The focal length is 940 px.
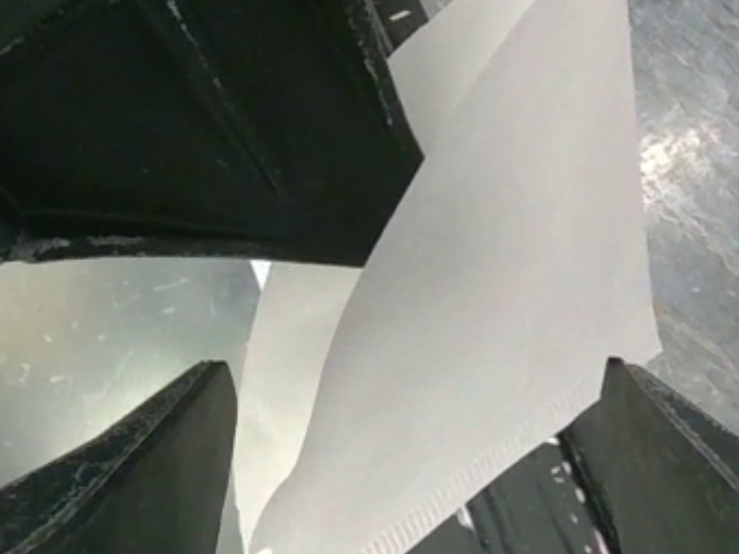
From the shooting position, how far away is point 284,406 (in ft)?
0.576

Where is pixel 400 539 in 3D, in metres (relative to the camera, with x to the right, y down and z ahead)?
(0.007, 0.056, 0.199)

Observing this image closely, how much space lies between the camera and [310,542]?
189mm

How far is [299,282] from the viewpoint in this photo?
17.0 centimetres

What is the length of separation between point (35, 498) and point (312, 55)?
0.247 ft

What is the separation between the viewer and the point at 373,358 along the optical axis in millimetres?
174

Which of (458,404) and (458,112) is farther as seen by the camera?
(458,404)

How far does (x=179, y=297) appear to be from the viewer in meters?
0.590

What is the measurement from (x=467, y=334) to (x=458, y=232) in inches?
0.86

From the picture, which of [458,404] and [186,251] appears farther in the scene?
[458,404]

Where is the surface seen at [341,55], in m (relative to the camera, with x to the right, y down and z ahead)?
(-0.004, -0.033, 0.142)

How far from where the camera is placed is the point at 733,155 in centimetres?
46.1

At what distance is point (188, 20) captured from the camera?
0.128m

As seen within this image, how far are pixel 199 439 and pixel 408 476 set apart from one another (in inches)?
2.93

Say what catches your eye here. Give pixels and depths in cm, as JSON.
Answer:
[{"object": "coffee filter", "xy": [489, 315], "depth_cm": 17.9}]

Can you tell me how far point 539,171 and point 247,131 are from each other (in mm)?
56

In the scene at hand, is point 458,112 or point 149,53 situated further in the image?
point 458,112

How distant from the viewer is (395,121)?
0.502 feet
